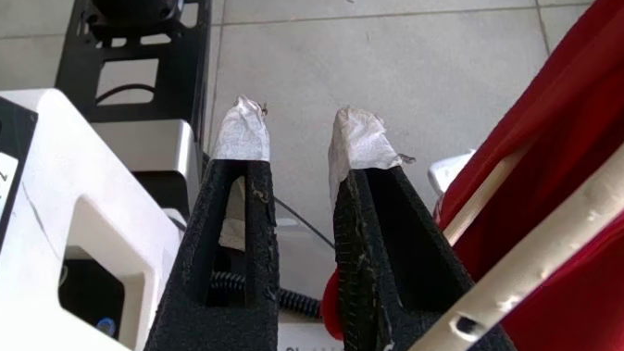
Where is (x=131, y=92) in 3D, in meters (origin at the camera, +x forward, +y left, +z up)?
(0.558, 0.173, 0.080)

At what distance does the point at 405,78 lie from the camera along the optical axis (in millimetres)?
1092

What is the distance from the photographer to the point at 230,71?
1.131m

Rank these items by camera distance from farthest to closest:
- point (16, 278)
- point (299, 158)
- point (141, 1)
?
point (299, 158)
point (141, 1)
point (16, 278)

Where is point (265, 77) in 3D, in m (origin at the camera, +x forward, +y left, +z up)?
(1.117, 0.090, 0.185)

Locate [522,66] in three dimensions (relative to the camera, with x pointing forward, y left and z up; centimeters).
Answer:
(108.3, -36.5, 19.3)

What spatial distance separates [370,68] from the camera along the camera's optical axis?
1.106 m

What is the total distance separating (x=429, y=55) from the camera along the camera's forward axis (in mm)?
1108

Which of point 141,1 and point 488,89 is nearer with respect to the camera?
point 141,1

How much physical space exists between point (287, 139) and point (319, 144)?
58 mm

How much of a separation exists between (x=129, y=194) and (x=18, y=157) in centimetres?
12.6

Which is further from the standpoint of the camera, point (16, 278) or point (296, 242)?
point (296, 242)

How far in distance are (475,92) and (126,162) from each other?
28.44 inches

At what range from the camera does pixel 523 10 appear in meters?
1.134

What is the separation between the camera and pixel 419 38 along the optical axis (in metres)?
1.127

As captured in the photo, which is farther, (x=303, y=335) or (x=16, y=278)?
(x=303, y=335)

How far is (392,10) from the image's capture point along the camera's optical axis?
116.2 centimetres

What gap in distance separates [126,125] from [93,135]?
204 millimetres

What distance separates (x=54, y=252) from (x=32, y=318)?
34 mm

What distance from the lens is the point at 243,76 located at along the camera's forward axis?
3.679 ft

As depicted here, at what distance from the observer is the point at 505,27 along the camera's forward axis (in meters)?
1.120

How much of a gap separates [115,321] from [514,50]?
2.885 feet

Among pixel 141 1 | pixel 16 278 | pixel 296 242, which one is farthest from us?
pixel 296 242
